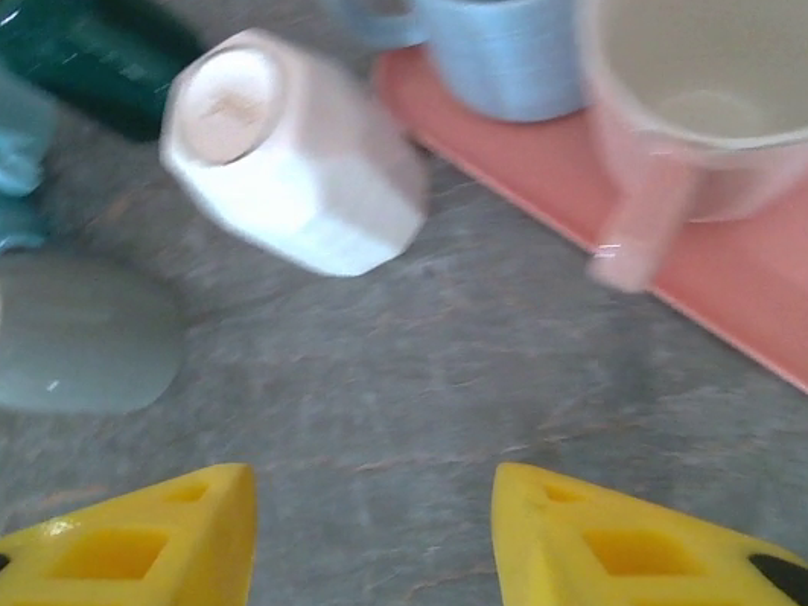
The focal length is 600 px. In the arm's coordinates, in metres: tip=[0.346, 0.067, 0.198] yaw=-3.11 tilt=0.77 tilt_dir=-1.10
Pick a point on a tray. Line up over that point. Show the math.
Tray: at (778, 302)
Spot straight below the gripper: (533, 436)
Error right in the picture ≈ 0.097 m
Error up in the picture ≈ 0.051 m
Picture right, in the arm's axes = (cos(yaw), sin(yaw)) = (cos(-3.11), sin(-3.11)) = (-1.000, -0.032)
Picture up, in the arm's axes = (-sin(yaw), cos(yaw)) = (0.032, -1.000)
Move = error right * picture right + error up * picture up = 0.097 * (-1.000, -0.032) + 0.051 * (0.032, -1.000) = (-0.095, -0.054) m
Goal = tip + move = (0.346, 0.067) + (-0.095, -0.054) = (0.251, 0.013) m
Length of the move = sqrt((-0.095)^2 + (-0.054)^2) = 0.109 m
Lined up before moving (within 0.02 m)? 0.109 >= 0.02, so no
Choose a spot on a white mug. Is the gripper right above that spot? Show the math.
White mug: at (291, 151)
Spot straight below the gripper: (533, 436)
Error right in the picture ≈ -0.059 m
Error up in the picture ≈ 0.097 m
Picture right, in the arm's axes = (cos(yaw), sin(yaw)) = (cos(-3.11), sin(-3.11)) = (-1.000, -0.032)
Picture up, in the arm's axes = (-sin(yaw), cos(yaw)) = (0.032, -1.000)
Move = error right * picture right + error up * picture up = -0.059 * (-1.000, -0.032) + 0.097 * (0.032, -1.000) = (0.062, -0.095) m
Goal = tip + move = (0.346, 0.067) + (0.062, -0.095) = (0.408, -0.028) m
Length of the move = sqrt(0.062^2 + (-0.095)^2) = 0.113 m
Lined up (within 0.02 m)? 0.113 >= 0.02, so no
